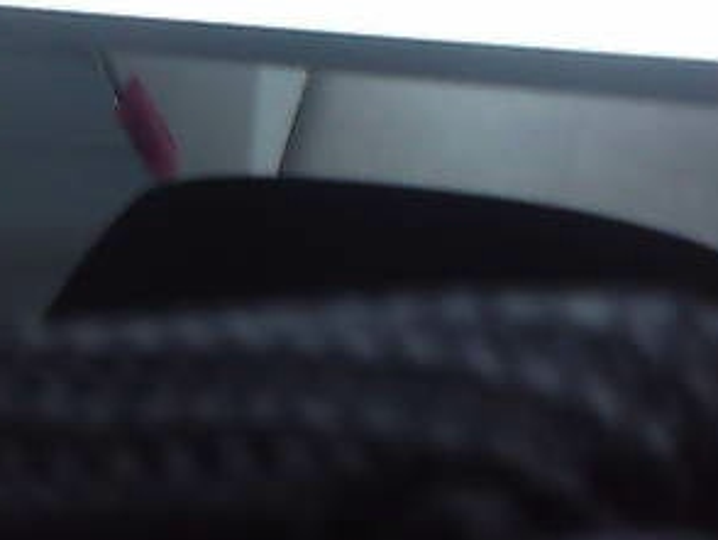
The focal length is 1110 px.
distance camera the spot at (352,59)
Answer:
approximately 44.6 cm
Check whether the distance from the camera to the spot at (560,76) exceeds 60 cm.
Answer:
no
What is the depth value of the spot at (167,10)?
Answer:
approximately 46.4 cm
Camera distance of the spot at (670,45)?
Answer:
approximately 40.0 cm
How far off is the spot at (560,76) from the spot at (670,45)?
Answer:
approximately 4.1 cm
